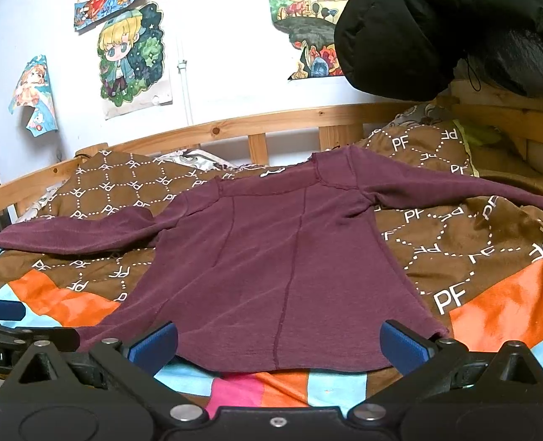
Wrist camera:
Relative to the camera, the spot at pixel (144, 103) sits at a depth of 886 millimetres.
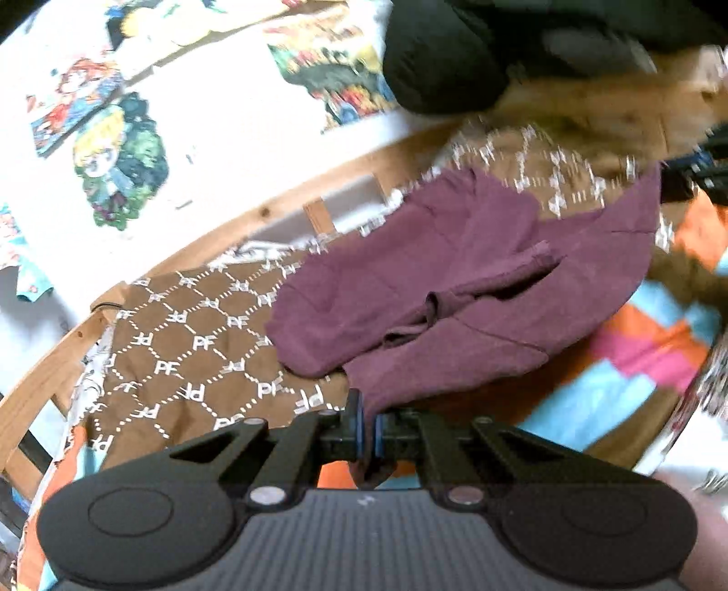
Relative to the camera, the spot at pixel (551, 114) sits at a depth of 585 millimetres.
